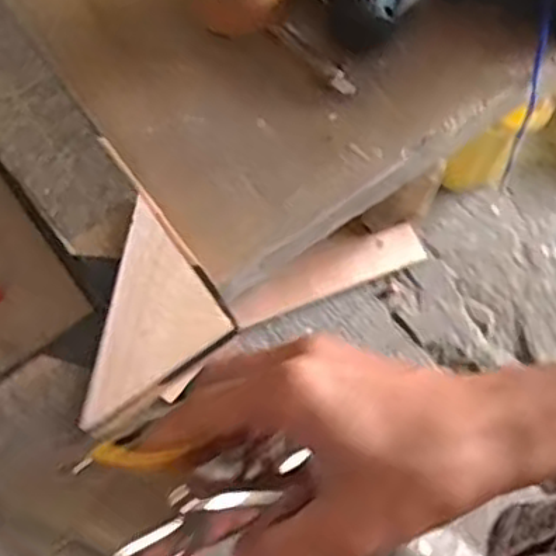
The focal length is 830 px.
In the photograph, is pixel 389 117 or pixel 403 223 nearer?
pixel 389 117

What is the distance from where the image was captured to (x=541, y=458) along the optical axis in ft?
0.95

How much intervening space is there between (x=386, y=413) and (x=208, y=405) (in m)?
0.07

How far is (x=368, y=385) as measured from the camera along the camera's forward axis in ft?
0.97

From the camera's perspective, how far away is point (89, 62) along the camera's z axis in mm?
624

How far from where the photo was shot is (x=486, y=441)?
287 millimetres

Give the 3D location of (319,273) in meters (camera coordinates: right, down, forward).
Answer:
(0.071, -0.009, 1.417)

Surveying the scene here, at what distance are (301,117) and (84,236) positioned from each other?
0.18m

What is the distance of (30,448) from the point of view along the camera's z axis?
509mm

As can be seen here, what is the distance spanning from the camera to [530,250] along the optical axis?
1419mm

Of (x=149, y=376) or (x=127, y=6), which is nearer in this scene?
(x=149, y=376)

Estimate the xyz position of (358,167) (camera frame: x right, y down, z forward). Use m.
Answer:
(0.059, -0.080, 0.602)

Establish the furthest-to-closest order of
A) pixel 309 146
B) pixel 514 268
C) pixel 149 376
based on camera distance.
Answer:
pixel 514 268 > pixel 309 146 > pixel 149 376

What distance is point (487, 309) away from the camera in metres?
1.41

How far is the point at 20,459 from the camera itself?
0.51 metres

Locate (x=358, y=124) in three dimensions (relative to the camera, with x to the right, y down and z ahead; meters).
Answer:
(0.059, -0.113, 0.607)

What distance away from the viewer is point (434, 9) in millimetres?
628

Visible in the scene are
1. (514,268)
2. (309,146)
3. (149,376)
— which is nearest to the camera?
(149,376)

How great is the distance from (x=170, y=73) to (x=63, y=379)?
0.24 metres

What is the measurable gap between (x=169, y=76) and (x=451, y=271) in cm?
88.9

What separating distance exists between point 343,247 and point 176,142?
830mm

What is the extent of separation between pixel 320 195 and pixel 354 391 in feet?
1.06
